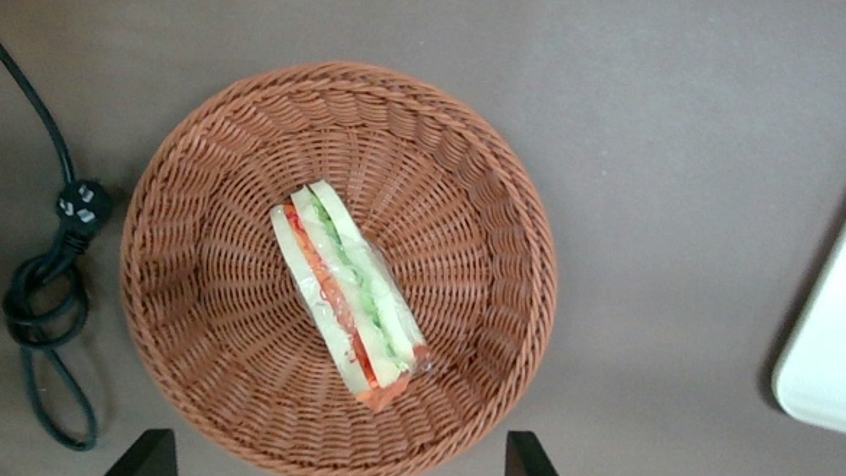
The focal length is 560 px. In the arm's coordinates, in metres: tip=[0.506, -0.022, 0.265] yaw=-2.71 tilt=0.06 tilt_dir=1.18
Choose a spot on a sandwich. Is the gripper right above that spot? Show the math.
Sandwich: pixel (347, 295)
Going straight down, the gripper lands at: (377, 285)
Gap right in the image ≈ -0.018 m
Gap up in the image ≈ -0.005 m
Image right, in the arm's axes = (cos(yaw), sin(yaw)) = (cos(-2.71), sin(-2.71)) = (-0.908, -0.418)
Image up, in the arm's axes = (-sin(yaw), cos(yaw)) = (0.418, -0.908)
Move = gap right × image right + gap up × image up = -0.018 × (-0.908, -0.418) + (-0.005) × (0.418, -0.908) = (0.014, 0.012) m
Goal = tip + move = (0.506, -0.022) + (0.014, 0.012) = (0.520, -0.010) m
Length of the move = √(0.014² + 0.012²) = 0.018 m
Lined up (within 0.02 m)? 0.018 < 0.02, so yes
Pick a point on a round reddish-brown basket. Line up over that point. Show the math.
Round reddish-brown basket: pixel (208, 193)
Going straight down, the gripper lands at: (377, 285)
Gap right in the image ≈ -0.124 m
Gap up in the image ≈ 0.051 m
Image right, in the arm's axes = (cos(yaw), sin(yaw)) = (cos(-2.71), sin(-2.71)) = (-0.908, -0.418)
Image up, in the arm's axes = (-sin(yaw), cos(yaw)) = (0.418, -0.908)
Move = gap right × image right + gap up × image up = -0.124 × (-0.908, -0.418) + 0.051 × (0.418, -0.908) = (0.134, 0.006) m
Goal = tip + move = (0.506, -0.022) + (0.134, 0.006) = (0.640, -0.016) m
Length of the move = √(0.134² + 0.006²) = 0.134 m
Lined up already (within 0.02 m)? 0.134 ≥ 0.02, so no
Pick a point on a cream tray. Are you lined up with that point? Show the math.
Cream tray: pixel (817, 362)
Going straight down, the gripper lands at: (377, 285)
Gap right in the image ≈ 0.332 m
Gap up in the image ≈ -0.084 m
Image right, in the arm's axes = (cos(yaw), sin(yaw)) = (cos(-2.71), sin(-2.71)) = (-0.908, -0.418)
Image up, in the arm's axes = (-sin(yaw), cos(yaw)) = (0.418, -0.908)
Move = gap right × image right + gap up × image up = 0.332 × (-0.908, -0.418) + (-0.084) × (0.418, -0.908) = (-0.337, -0.063) m
Goal = tip + move = (0.506, -0.022) + (-0.337, -0.063) = (0.169, -0.085) m
Length of the move = √((-0.337)² + (-0.063)²) = 0.343 m
Lined up (within 0.02 m)? 0.343 ≥ 0.02, so no
